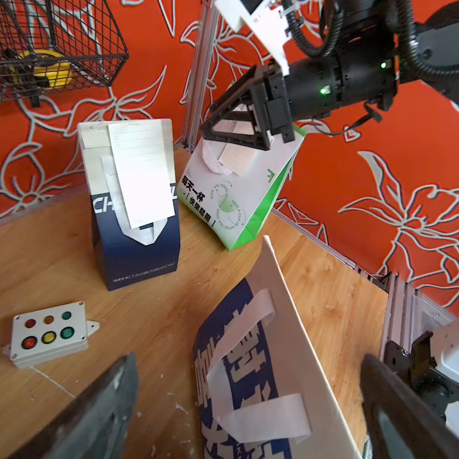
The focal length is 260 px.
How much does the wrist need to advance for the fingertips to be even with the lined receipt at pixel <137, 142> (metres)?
approximately 0.303 metres

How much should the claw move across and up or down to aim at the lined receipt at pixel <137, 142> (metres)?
left 0.153 metres, then up 0.019 metres

